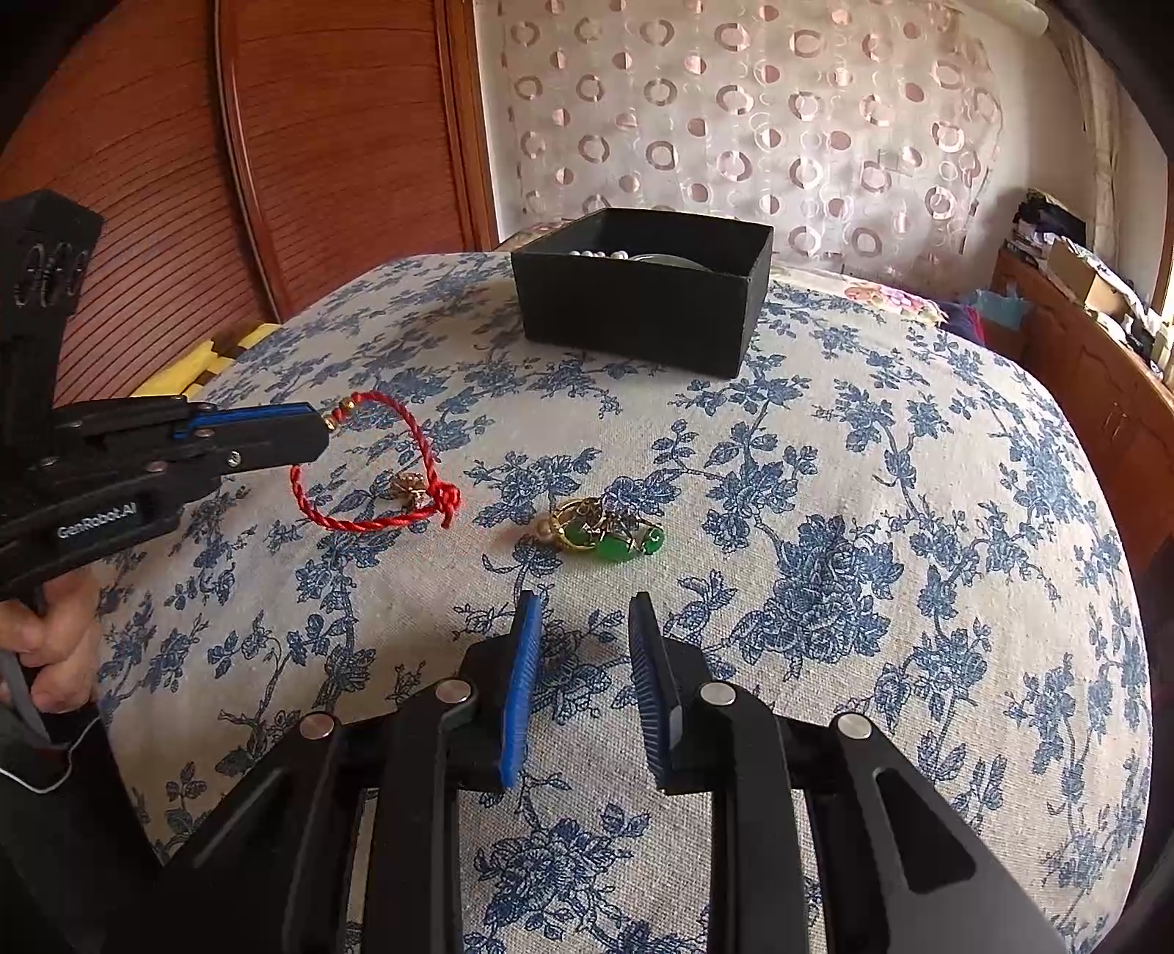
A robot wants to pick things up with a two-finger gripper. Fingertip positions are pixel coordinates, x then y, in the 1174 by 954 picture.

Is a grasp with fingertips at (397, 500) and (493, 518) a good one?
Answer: Yes

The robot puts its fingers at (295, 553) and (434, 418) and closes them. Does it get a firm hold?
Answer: Yes

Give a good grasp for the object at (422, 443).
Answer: [[293, 546], [462, 454]]

